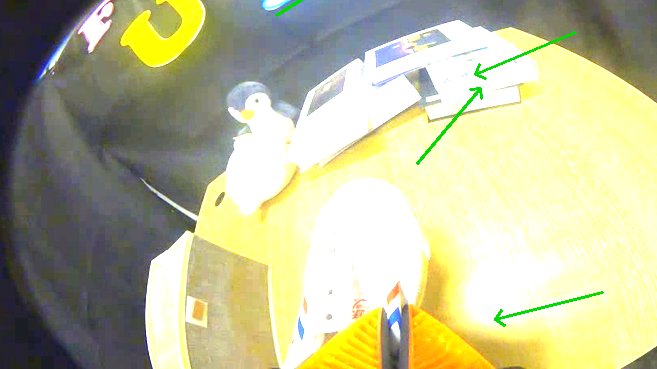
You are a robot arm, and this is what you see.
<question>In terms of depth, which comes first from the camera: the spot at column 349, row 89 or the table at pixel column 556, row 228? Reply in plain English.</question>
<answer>From the camera's viewpoint, the closer of the spot at column 349, row 89 and the table at pixel column 556, row 228 is the table at pixel column 556, row 228.</answer>
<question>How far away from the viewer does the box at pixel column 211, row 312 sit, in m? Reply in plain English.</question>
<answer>From the lens, the box at pixel column 211, row 312 is about 0.289 m away.</answer>
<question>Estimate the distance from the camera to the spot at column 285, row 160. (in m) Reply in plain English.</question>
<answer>In this image, the depth of the spot at column 285, row 160 is roughly 0.524 m.</answer>
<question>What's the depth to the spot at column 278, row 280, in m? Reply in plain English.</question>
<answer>The depth of the spot at column 278, row 280 is 0.426 m.</answer>
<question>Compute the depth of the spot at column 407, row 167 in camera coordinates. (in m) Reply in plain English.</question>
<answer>The z-distance from the camera to the spot at column 407, row 167 is 0.391 m.</answer>
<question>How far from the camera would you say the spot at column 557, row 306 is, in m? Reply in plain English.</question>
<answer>From the lens, the spot at column 557, row 306 is about 0.156 m away.</answer>
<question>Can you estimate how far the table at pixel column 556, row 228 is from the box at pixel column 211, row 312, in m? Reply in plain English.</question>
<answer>From the box at pixel column 211, row 312 to the table at pixel column 556, row 228 it is 0.441 m.</answer>
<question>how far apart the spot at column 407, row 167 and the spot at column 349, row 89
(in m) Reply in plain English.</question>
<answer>The segment joining the spot at column 407, row 167 and the spot at column 349, row 89 has a length of 0.221 m.</answer>
